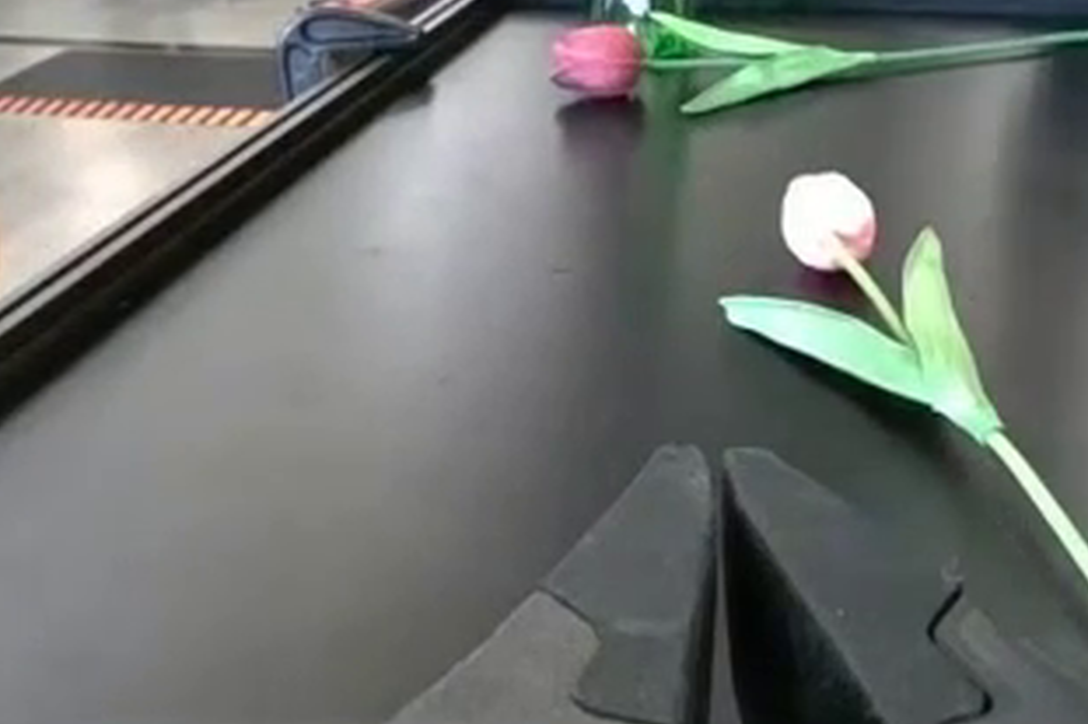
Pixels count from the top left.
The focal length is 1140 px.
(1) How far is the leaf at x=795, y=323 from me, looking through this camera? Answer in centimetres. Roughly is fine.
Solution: The camera is 37 centimetres from the leaf at x=795, y=323.
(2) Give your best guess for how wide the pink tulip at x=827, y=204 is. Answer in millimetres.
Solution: Approximately 33 millimetres.
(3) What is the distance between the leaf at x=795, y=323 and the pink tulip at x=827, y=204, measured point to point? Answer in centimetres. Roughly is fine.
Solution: Looks like 6 centimetres.
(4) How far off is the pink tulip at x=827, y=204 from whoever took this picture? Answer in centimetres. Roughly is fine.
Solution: The camera is 41 centimetres from the pink tulip at x=827, y=204.
